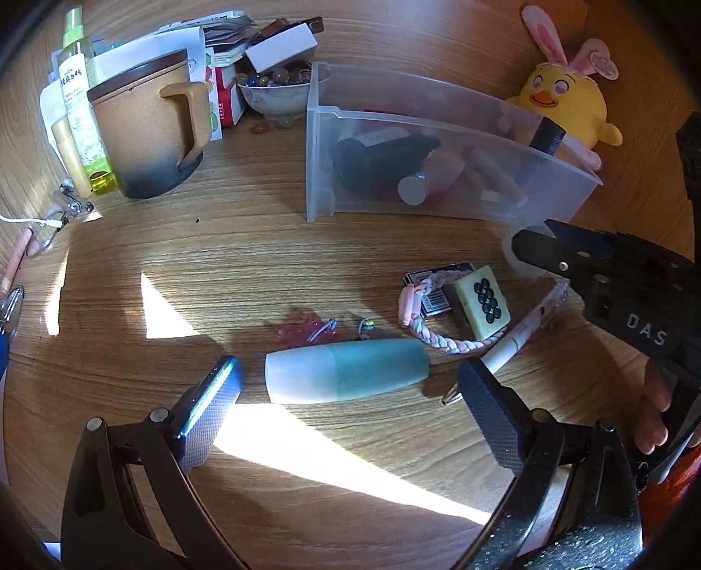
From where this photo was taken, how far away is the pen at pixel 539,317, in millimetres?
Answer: It's roughly 137 mm from the lens.
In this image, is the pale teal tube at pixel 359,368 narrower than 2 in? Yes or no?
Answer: Yes.
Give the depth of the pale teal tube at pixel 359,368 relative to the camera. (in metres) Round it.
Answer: The camera is 0.11 m from the pale teal tube at pixel 359,368.
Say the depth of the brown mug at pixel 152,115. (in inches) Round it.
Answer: Somewhere near 5 in.
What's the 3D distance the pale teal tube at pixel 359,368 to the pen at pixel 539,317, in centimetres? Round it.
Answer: Roughly 12 cm in a straight line.
